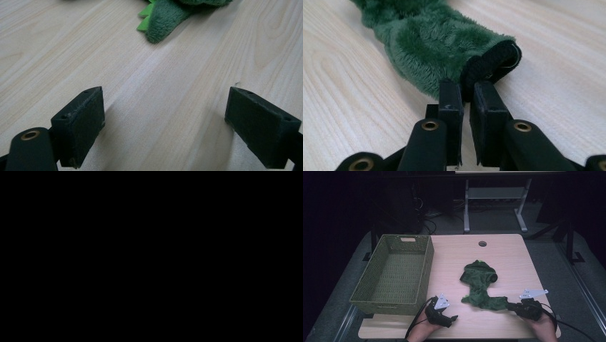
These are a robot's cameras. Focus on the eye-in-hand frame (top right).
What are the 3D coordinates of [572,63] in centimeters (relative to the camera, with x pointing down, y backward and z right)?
(-1.5, -13.8, 7.8)

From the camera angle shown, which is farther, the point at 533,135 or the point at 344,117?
the point at 344,117

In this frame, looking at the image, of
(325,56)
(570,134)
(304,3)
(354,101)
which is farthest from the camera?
(304,3)

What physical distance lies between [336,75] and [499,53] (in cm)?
12.6

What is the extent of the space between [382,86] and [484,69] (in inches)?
3.28

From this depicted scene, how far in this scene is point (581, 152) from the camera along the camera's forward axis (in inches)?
4.54

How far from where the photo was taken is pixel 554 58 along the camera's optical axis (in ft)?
0.461

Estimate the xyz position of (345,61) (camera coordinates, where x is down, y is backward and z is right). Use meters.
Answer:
(-0.019, -0.157, -0.087)

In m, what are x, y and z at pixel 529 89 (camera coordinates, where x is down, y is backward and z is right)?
(0.003, -0.133, 0.048)

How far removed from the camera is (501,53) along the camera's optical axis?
0.097 m

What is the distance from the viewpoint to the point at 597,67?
135 mm

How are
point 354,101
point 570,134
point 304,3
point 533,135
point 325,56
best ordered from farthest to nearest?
point 304,3 > point 325,56 > point 354,101 > point 570,134 > point 533,135

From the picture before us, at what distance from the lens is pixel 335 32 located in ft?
0.563

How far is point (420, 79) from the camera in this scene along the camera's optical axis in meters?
0.099

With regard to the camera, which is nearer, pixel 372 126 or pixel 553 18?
pixel 372 126

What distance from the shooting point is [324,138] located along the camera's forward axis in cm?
13.3

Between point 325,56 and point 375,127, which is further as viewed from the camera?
point 325,56

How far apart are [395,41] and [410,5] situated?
0.146 ft

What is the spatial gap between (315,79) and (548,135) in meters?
0.169

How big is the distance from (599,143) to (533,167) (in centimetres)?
8.8

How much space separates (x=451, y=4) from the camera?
17.0 centimetres

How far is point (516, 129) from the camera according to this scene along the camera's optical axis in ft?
0.219

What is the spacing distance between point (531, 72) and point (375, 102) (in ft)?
0.355
